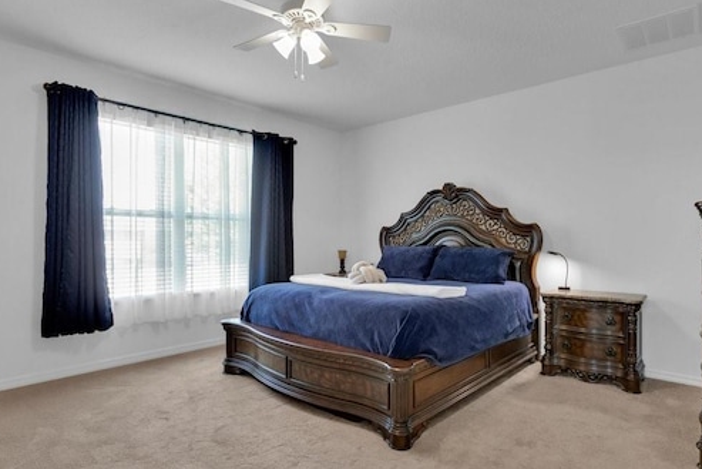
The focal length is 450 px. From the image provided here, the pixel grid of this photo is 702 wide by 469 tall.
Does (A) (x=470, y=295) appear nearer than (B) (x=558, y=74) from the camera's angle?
Yes

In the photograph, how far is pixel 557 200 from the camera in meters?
4.04

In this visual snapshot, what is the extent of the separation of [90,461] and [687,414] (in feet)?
11.4

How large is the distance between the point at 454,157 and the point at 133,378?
369 centimetres

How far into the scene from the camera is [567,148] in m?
3.96

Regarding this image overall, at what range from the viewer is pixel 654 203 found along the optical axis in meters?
3.44

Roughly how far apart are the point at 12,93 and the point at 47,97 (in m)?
0.22

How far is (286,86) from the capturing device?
4377mm

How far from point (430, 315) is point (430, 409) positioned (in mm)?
555

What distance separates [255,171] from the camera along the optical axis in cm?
502

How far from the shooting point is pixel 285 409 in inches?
116

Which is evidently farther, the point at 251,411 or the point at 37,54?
the point at 37,54

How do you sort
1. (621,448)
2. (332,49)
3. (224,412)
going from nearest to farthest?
(621,448) → (224,412) → (332,49)

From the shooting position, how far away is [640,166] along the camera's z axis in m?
3.52

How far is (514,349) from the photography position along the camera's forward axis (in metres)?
3.61

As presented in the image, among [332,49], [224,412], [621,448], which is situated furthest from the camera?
[332,49]

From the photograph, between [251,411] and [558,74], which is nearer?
[251,411]

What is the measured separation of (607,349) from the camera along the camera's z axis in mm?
3262

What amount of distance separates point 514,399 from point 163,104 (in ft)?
13.2

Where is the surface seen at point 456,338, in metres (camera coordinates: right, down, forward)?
(0.68, 0.67, 2.79)

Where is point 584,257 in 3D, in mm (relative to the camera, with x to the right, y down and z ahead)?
(2103, 206, 3833)

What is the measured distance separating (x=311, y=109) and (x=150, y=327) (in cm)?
280

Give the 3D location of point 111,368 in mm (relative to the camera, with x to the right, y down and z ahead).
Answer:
(-2050, 1160, 4029)
